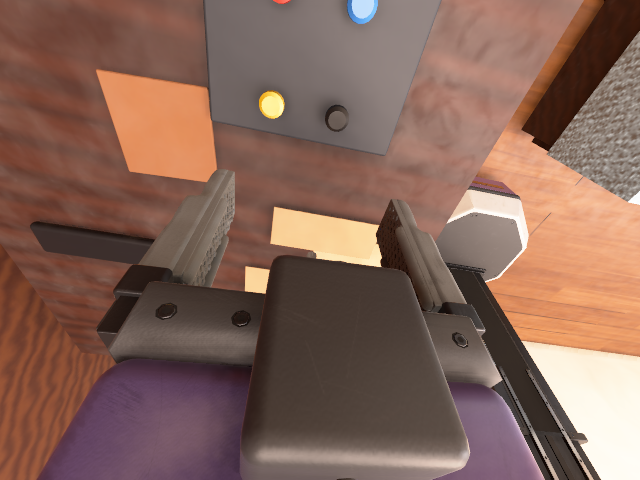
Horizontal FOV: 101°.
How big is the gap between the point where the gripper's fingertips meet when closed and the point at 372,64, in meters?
0.15

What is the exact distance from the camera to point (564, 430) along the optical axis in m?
0.66

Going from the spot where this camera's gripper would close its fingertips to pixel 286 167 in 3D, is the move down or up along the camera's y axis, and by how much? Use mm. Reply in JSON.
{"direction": "up", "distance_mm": 61}

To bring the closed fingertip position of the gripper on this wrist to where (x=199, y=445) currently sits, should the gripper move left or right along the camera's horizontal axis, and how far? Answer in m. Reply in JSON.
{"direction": "left", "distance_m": 0.016}

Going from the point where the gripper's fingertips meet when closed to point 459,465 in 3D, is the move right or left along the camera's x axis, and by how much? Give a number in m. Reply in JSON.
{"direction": "right", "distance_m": 0.023}

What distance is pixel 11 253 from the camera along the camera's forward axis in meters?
0.39

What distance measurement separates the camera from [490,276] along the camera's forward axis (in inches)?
44.37

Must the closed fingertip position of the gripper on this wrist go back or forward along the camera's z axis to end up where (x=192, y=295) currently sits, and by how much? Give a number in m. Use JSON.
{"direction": "back", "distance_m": 0.088}

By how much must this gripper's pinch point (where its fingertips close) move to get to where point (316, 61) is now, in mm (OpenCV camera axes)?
(2, -132, 68)

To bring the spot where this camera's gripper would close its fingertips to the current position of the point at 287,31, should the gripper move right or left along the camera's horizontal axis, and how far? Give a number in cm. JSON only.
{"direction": "left", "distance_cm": 2.1}

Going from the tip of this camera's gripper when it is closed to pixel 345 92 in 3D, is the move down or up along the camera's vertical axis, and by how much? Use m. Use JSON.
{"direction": "up", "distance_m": 0.113}

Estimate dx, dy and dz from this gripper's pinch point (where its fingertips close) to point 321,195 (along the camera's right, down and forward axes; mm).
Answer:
(7, -33, 161)

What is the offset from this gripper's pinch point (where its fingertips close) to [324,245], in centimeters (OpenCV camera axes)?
(1.1, 2.8, 20.2)

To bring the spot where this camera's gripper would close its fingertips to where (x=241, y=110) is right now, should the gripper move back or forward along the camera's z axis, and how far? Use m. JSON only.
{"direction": "forward", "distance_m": 0.094}

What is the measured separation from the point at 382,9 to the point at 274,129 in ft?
0.42

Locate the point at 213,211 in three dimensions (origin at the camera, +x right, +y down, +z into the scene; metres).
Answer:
(-0.045, -0.012, 0.113)

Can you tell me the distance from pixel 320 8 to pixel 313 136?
0.10 meters

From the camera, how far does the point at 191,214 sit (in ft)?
0.35

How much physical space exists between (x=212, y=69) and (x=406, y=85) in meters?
0.17

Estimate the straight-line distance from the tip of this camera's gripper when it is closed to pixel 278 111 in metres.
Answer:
0.13
